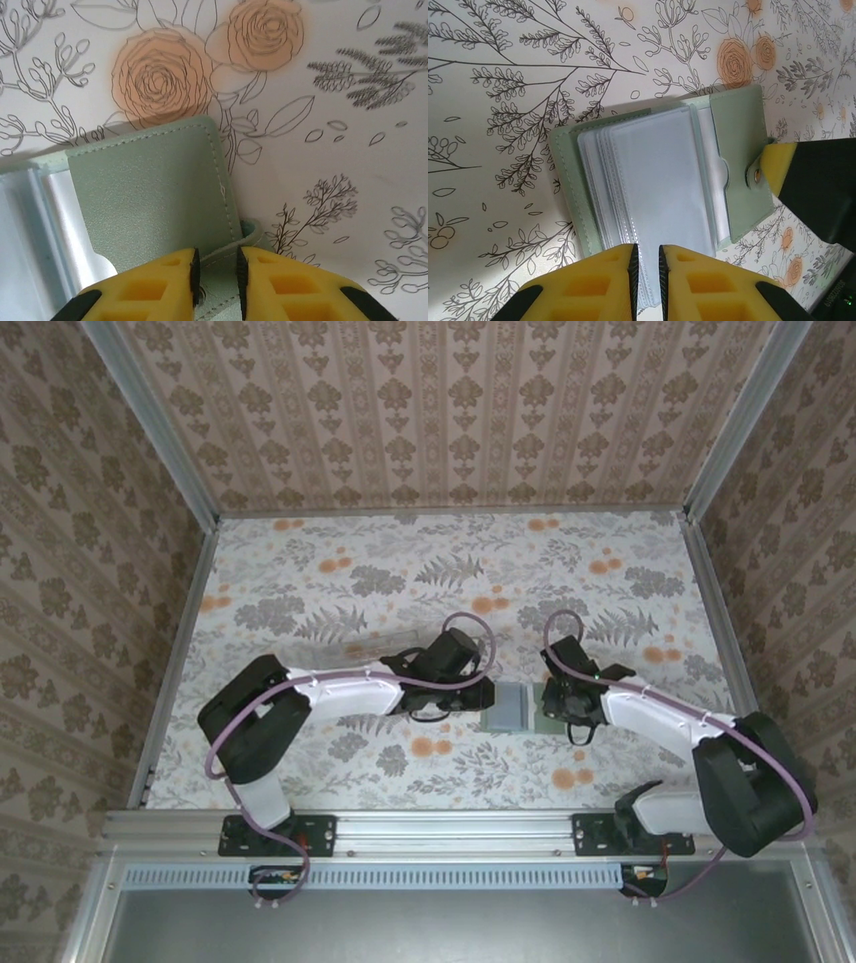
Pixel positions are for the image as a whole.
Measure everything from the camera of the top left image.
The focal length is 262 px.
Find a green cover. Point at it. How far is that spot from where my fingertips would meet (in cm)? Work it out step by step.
Where the fingertips would meet: at (219, 259), depth: about 9.3 cm
Green cover: at (147, 194), depth: about 9.8 cm
Ahead = object depth - fingertip depth = 9.8 - 9.3 = 0.5 cm
Right of the fingertips: about -2.7 cm
Down from the fingertips: about -2.3 cm
Total distance = sqrt(ahead^2 + right^2 + down^2) = sqrt(0.5^2 + (-2.7)^2 + (-2.3)^2) = 3.6 cm
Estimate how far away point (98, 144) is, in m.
0.101
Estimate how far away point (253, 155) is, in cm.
9.7
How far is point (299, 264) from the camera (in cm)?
7.5
